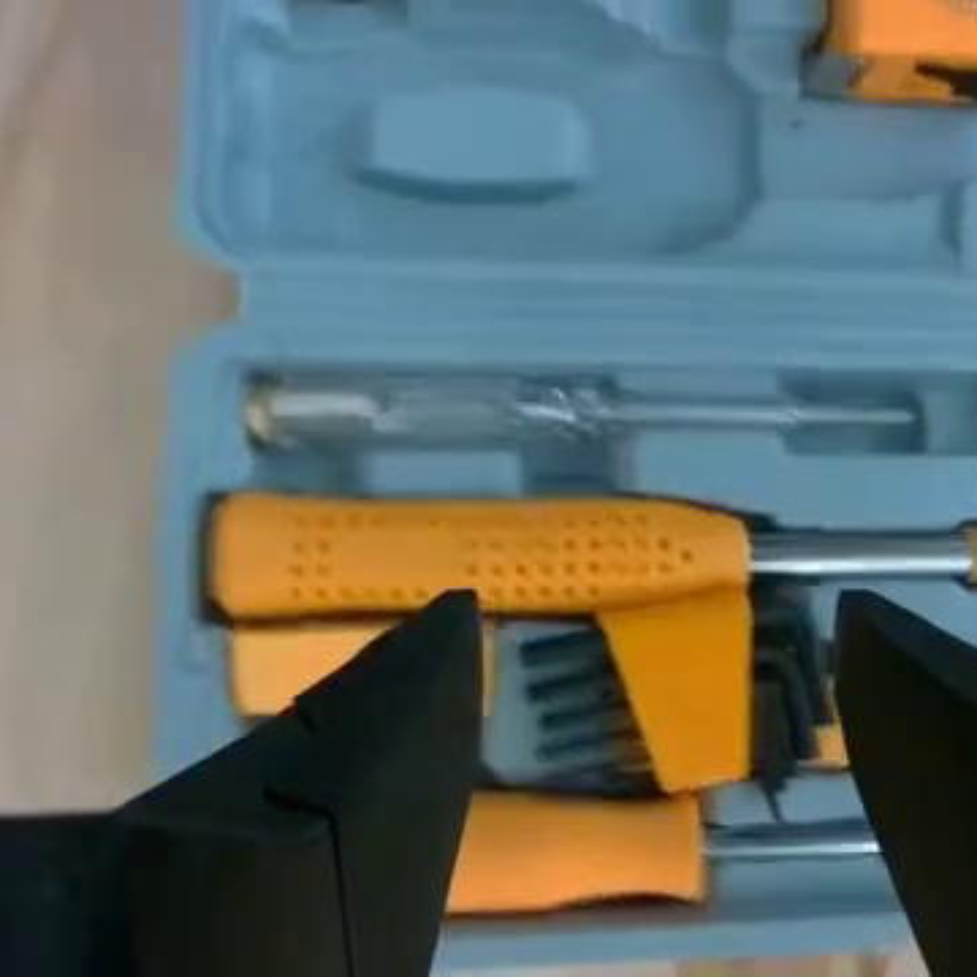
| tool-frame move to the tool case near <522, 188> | 2.7 cm left, then 5.0 cm up, then 10.3 cm forward |
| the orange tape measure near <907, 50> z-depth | 18.4 cm |
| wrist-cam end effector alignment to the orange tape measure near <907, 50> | 5.4 cm right, then 7.8 cm up |
